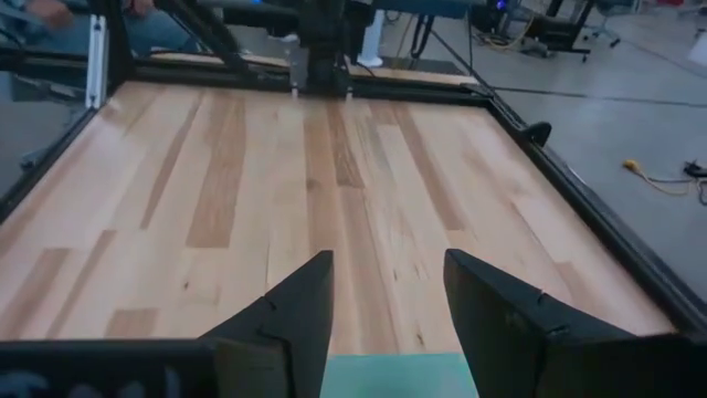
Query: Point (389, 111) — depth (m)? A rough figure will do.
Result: roughly 0.71 m
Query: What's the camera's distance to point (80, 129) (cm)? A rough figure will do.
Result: roughly 51 cm
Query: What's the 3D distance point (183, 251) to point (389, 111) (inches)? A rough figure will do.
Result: roughly 19 in
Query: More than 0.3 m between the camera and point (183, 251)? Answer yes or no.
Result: yes
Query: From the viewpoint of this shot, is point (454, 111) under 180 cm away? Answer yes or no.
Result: yes
